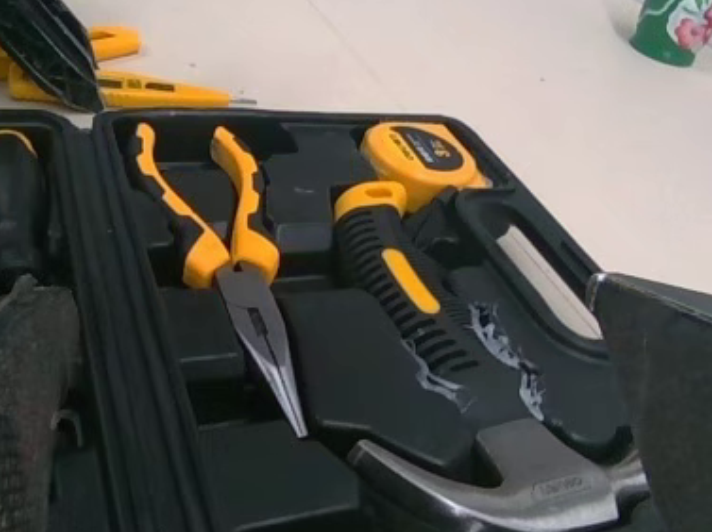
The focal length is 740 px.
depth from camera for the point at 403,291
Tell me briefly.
I'd say 27 centimetres.
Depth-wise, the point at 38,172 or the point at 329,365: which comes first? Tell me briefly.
The point at 329,365 is the nearer one.
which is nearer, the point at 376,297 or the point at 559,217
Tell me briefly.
The point at 376,297 is in front.
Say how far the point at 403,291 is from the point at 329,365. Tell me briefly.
It's about 5 centimetres.
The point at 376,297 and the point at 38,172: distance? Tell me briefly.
About 13 centimetres apart.
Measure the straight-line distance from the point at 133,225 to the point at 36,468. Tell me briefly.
I get 18 centimetres.
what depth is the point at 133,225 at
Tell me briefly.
Somewhere near 25 centimetres.
